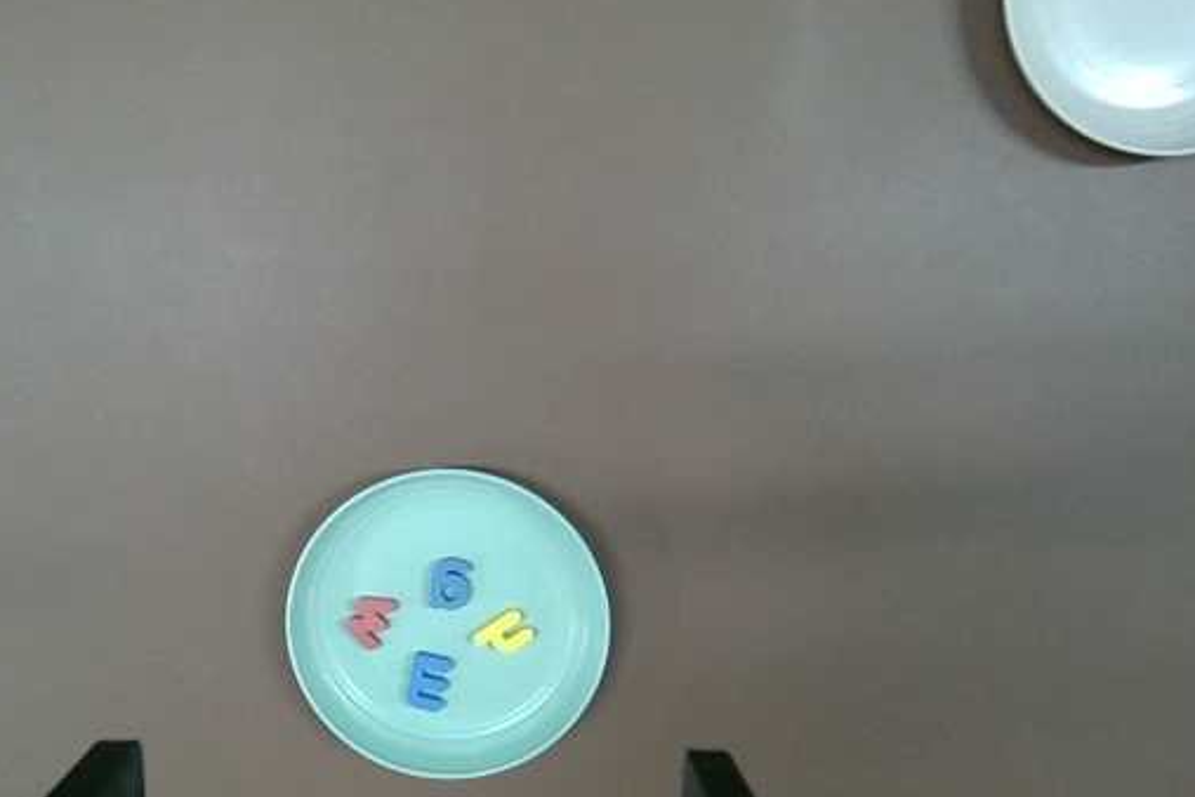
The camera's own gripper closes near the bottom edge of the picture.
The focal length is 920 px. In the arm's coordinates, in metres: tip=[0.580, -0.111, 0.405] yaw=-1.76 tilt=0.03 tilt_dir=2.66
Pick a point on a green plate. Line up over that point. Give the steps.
Green plate: at (446, 623)
Going straight down, the gripper lands at: (463, 476)
Error right in the picture ~ -0.014 m
Error up in the picture ~ -0.098 m
Picture right, in the arm's axes = (cos(yaw), sin(yaw)) = (cos(-1.76), sin(-1.76)) = (-0.188, -0.982)
Picture up, in the arm's axes = (-sin(yaw), cos(yaw)) = (0.982, -0.188)
Move = error right * picture right + error up * picture up = -0.014 * (-0.188, -0.982) + (-0.098) * (0.982, -0.188) = (-0.094, 0.032) m
New position = tip + move = (0.580, -0.111) + (-0.094, 0.032) = (0.486, -0.079) m
Distance to move = sqrt((-0.094)**2 + 0.032**2) = 0.099 m
Lined up already (within 0.02 m)? 0.099 >= 0.02, so no
